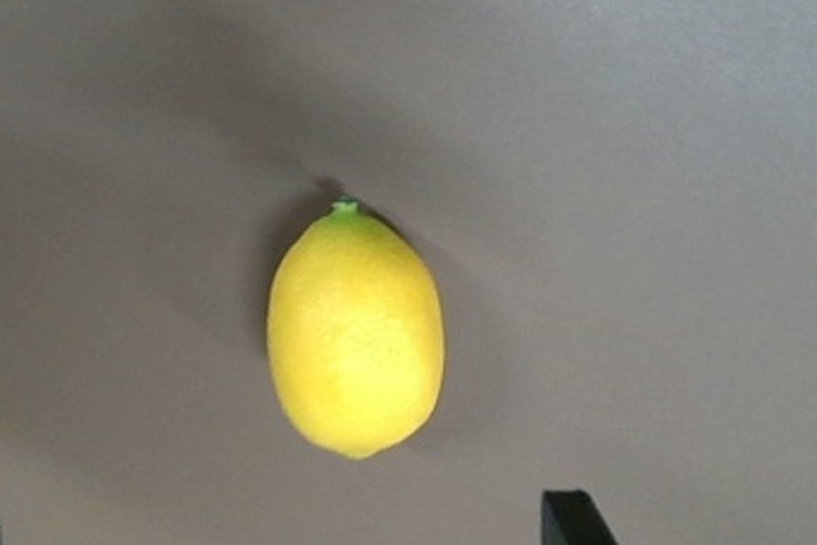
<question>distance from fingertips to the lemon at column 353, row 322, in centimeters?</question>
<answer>Approximately 13.5 centimeters</answer>
